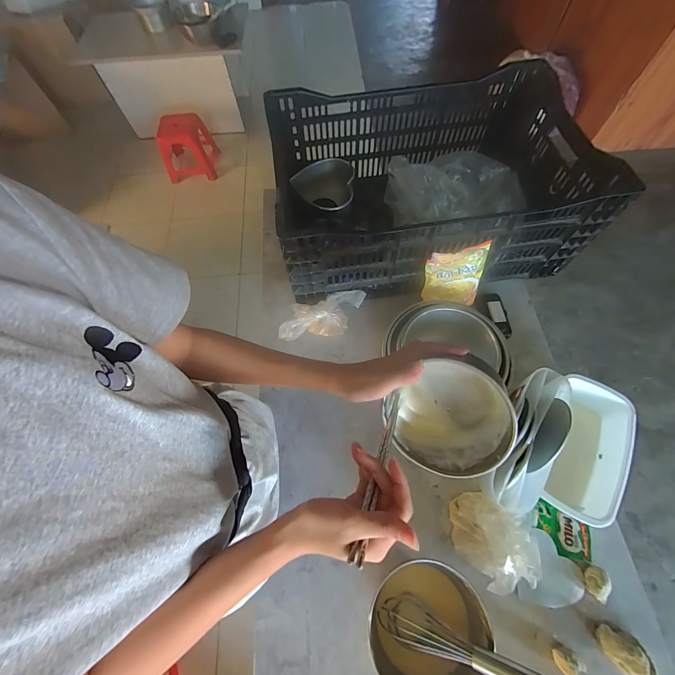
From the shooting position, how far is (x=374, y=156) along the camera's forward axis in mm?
794

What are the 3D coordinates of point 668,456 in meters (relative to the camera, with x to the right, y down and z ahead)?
(1.267, 0.457, 1.193)

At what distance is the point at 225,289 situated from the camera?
149.9cm

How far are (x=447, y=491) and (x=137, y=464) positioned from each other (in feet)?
1.600

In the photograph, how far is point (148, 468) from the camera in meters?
0.233

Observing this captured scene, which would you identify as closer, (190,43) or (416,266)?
(416,266)

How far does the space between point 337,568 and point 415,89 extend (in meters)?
0.935

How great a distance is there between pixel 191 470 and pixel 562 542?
579 millimetres

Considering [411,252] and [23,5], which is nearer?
[411,252]

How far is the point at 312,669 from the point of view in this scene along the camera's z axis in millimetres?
440

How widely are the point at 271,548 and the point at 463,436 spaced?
0.848 feet

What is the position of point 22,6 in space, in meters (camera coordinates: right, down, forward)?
(-1.615, -1.696, 1.599)

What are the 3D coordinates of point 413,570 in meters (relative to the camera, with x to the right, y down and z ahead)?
(0.117, 0.360, 0.473)

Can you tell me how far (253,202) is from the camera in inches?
74.81

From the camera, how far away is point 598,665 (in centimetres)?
43.5

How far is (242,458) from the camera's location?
34.6 cm

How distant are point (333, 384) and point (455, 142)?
773 mm

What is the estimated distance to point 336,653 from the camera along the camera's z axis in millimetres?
445

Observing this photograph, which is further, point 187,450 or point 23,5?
point 23,5

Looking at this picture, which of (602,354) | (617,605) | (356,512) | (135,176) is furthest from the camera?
(135,176)

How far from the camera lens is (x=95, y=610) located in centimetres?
18.4

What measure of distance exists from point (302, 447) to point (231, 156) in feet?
6.603

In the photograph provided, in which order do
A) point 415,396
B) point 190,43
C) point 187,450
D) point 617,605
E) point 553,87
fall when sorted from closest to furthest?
point 187,450 → point 415,396 → point 617,605 → point 553,87 → point 190,43
